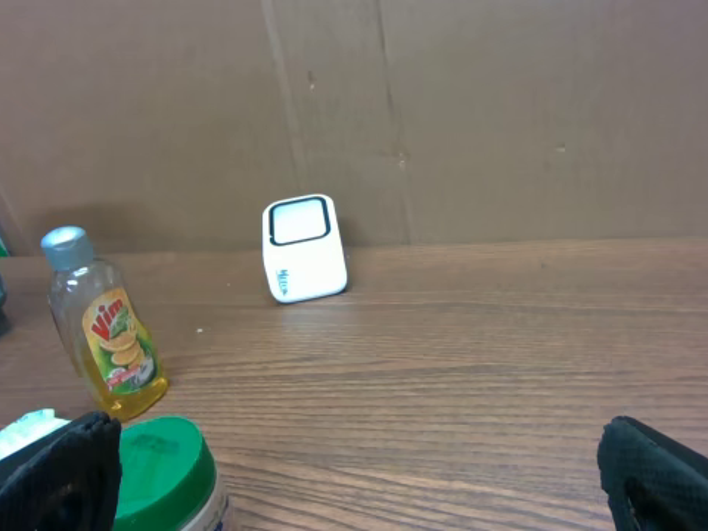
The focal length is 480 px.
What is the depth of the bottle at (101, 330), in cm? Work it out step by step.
Physical size ≈ 16.5 cm
Edge pixels: (53, 230), (141, 412)
Size in the image = √((141 - 53)² + (412 - 230)²) = 202 px
Distance from the camera = focal length · physical size / size in the image = 480 · 16.5 / 202 = 39.2 cm
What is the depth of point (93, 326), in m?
0.375
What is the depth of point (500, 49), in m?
0.519
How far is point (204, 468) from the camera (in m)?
0.244
